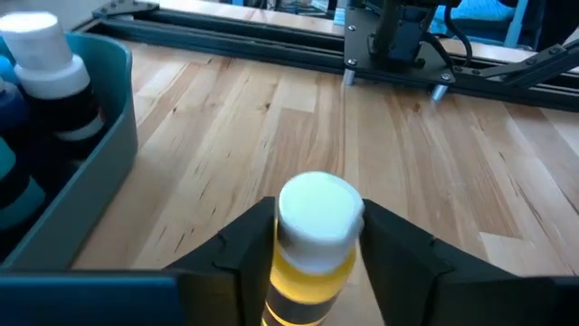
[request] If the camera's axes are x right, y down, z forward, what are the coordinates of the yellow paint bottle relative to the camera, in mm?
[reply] 8, 16, 84
